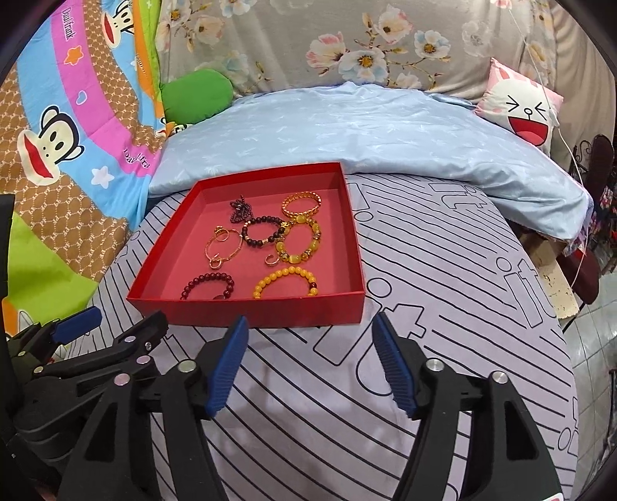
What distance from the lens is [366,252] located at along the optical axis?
269 mm

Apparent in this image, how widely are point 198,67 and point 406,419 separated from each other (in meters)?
1.328

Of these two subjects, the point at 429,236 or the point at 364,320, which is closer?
the point at 364,320

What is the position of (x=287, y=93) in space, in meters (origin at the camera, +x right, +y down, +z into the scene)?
(-0.098, -0.727, 0.859)

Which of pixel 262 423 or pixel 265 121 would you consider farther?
pixel 265 121

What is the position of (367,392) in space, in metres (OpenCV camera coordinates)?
(0.046, 0.107, 0.167)

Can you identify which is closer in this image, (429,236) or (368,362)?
(368,362)

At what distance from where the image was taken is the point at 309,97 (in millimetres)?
781

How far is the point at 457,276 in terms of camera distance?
22.7 centimetres

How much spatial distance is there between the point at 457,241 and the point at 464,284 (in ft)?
0.230

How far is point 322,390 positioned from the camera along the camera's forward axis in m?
0.173

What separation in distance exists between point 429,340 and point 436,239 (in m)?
0.137

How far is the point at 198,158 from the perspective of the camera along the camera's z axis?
456 millimetres

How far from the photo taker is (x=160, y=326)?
0.131m

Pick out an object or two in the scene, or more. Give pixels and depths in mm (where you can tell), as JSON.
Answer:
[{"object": "dark red bead bracelet", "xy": [208, 283]}, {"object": "gold chain bracelet", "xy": [301, 203]}, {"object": "amber bead bracelet", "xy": [299, 243]}, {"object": "shallow red box", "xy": [251, 312], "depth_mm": 194}, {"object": "thin gold bangle", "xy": [226, 241]}, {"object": "yellow bead bracelet", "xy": [285, 282]}]

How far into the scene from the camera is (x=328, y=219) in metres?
0.314

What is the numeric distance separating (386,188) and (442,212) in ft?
0.317

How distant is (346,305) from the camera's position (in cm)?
18.3
